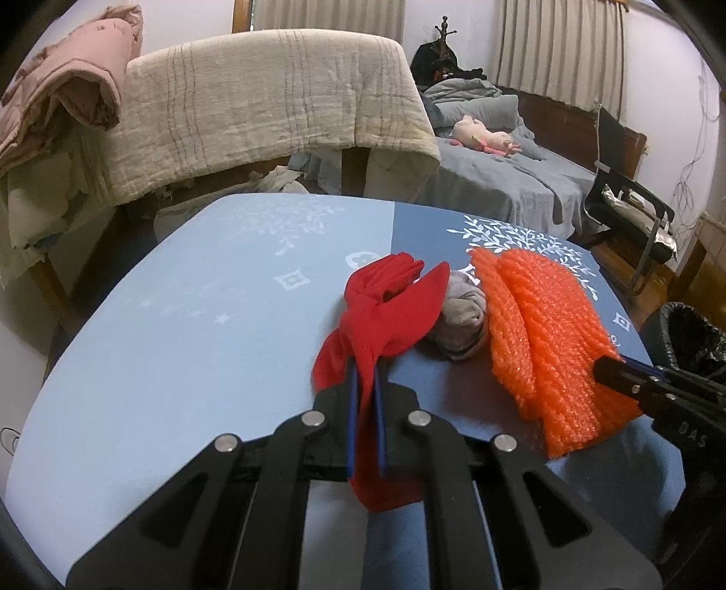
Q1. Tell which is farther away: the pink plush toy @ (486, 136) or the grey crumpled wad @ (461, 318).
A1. the pink plush toy

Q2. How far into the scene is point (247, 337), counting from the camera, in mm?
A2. 180 mm

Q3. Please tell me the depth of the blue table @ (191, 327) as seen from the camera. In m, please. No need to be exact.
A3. 0.18 m

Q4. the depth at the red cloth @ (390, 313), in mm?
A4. 140 mm

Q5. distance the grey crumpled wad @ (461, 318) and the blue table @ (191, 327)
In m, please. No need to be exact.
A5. 0.19 m

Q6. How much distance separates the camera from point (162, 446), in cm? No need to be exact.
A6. 11 cm

